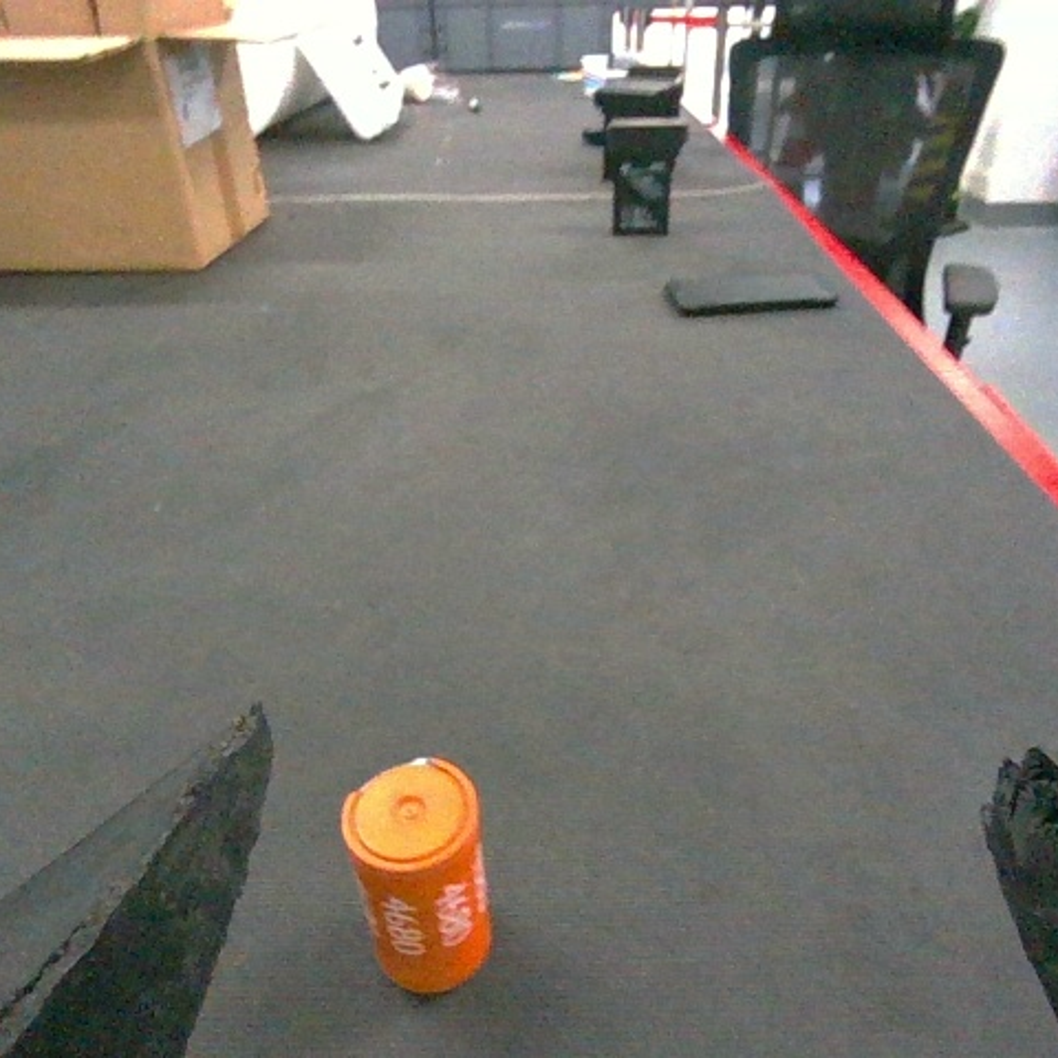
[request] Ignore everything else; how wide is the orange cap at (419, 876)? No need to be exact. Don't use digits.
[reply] four centimetres
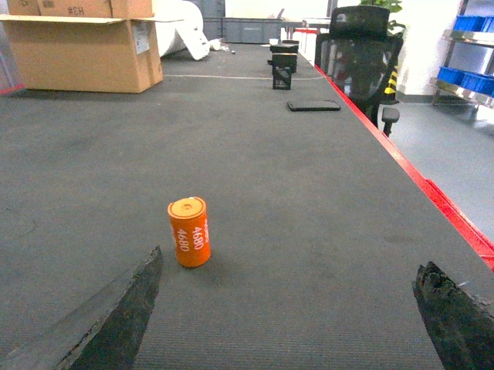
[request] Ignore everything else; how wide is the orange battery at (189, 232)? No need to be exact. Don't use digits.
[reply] four centimetres
